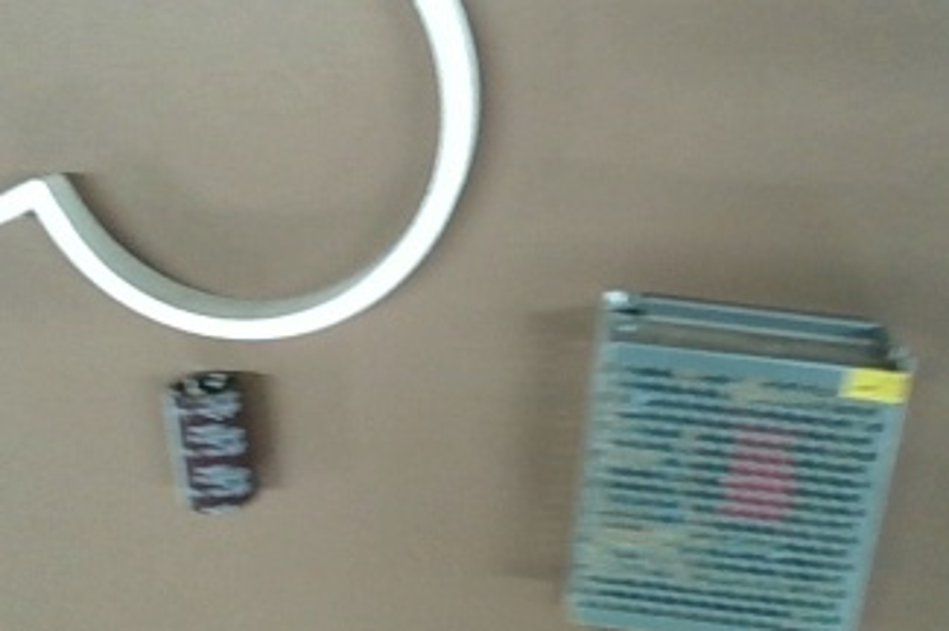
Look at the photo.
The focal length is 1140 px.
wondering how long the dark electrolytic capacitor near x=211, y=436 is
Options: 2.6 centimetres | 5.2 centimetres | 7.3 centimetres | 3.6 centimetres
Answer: 5.2 centimetres
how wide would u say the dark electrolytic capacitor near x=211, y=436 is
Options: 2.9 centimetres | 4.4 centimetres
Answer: 2.9 centimetres
